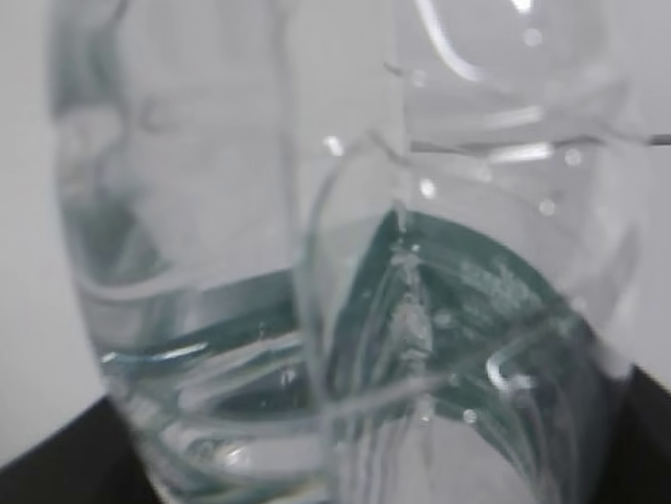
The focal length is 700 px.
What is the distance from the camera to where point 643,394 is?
0.289ft

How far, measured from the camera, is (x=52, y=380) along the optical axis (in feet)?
1.009

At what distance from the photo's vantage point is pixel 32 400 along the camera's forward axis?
29.3 centimetres

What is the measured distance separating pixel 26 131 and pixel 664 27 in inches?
10.52

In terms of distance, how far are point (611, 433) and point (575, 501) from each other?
1.9cm

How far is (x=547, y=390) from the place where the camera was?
4.22 inches

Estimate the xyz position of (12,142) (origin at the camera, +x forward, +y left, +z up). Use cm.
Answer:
(28.5, 12.6, 4.3)

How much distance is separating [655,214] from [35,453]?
0.267 meters

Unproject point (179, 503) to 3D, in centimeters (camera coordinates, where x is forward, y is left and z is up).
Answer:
(9.4, 2.0, -3.2)

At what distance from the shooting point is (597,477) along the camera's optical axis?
3.51 inches

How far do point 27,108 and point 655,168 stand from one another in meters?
0.261

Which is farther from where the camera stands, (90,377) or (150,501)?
(90,377)

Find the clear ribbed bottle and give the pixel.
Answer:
[356,312]

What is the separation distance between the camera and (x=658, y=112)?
28.6 cm

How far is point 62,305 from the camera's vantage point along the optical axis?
31.6 centimetres

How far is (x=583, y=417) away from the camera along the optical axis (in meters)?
0.093
